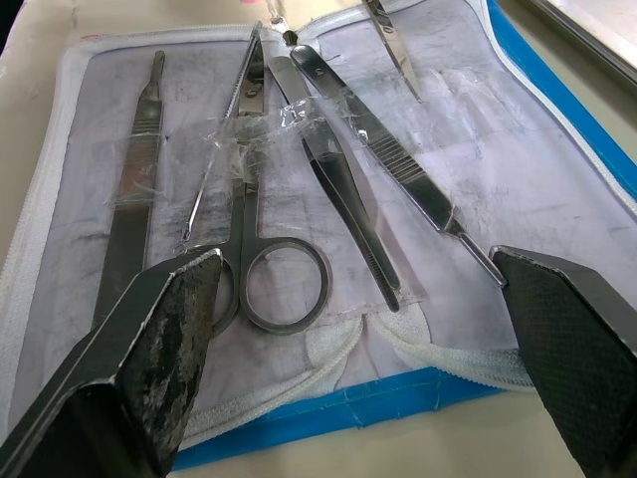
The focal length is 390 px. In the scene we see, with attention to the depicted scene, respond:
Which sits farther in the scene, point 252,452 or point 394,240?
point 394,240

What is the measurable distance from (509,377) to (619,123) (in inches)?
3.83

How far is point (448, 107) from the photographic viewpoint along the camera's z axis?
0.13 metres

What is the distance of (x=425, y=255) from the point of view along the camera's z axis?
0.10 m

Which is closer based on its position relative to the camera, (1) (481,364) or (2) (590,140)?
(1) (481,364)

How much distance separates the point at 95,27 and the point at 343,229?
160mm

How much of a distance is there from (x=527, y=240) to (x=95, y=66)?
0.556 ft

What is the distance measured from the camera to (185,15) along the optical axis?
178mm

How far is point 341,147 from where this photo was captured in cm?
12.2

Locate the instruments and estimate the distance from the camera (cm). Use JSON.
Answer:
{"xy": [334, 169], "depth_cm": 11.4}

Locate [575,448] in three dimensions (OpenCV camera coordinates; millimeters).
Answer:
(45, 38, 69)

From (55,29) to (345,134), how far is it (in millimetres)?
154

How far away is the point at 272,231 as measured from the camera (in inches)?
4.28

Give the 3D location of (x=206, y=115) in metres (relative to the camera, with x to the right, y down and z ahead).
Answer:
(-0.039, -0.042, 0.135)

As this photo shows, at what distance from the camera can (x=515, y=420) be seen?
7.9cm

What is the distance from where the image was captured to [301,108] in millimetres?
130

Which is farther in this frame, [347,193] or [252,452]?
[347,193]

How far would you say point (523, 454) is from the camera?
74 millimetres
